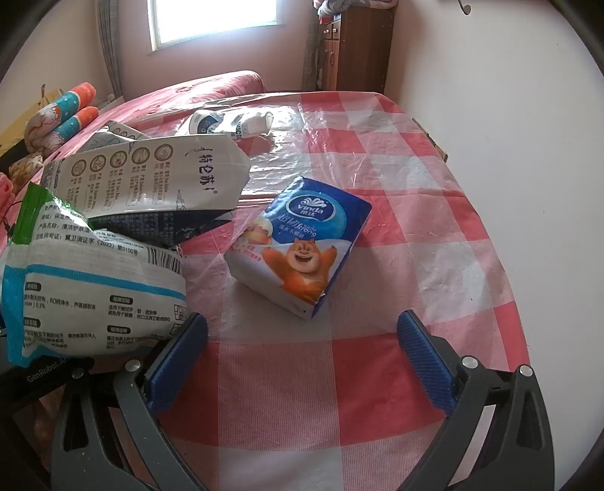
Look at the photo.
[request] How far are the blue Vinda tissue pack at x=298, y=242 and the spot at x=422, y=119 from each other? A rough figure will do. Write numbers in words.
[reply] one thousand thirty-one millimetres
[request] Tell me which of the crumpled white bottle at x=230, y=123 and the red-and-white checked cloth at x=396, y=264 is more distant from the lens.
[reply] the crumpled white bottle
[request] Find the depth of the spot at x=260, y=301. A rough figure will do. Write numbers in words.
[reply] one hundred thirty millimetres
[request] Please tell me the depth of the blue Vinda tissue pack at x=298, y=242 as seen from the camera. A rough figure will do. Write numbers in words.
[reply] one hundred fifteen millimetres
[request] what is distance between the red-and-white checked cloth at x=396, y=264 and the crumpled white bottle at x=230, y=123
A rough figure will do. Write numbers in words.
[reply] two hundred twenty-eight millimetres
